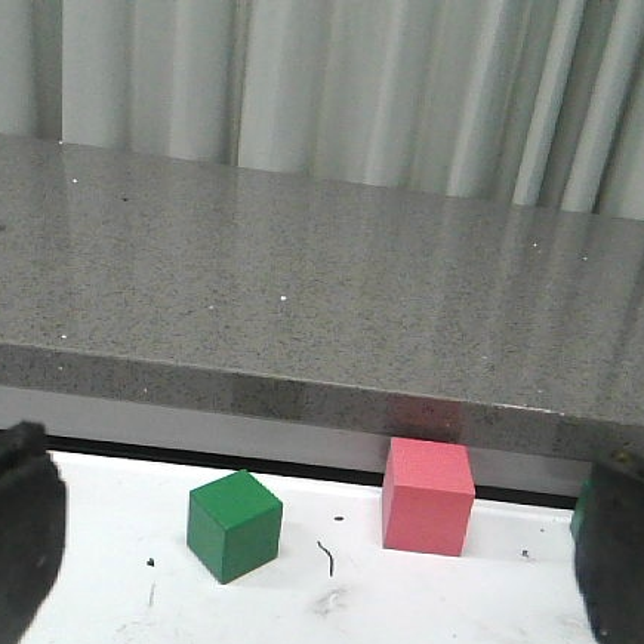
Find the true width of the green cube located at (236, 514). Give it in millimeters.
73 millimeters
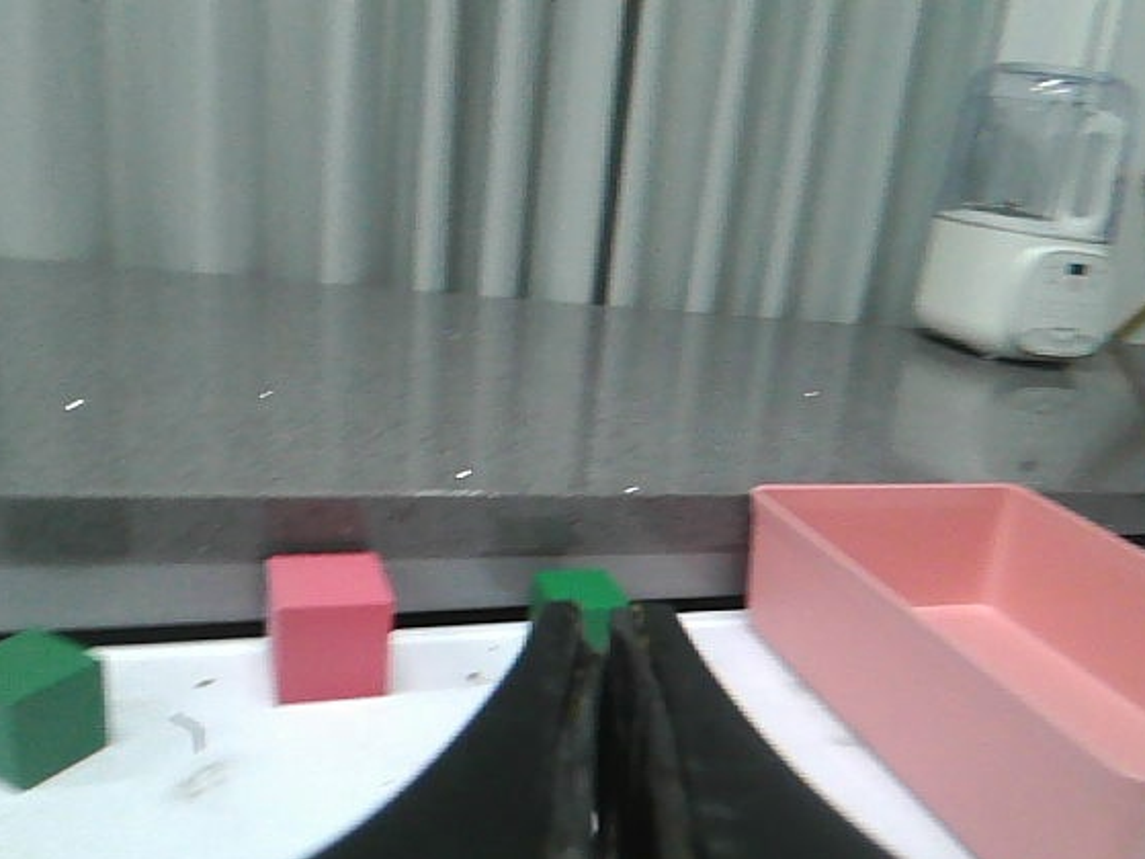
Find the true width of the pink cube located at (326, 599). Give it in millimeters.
61 millimeters
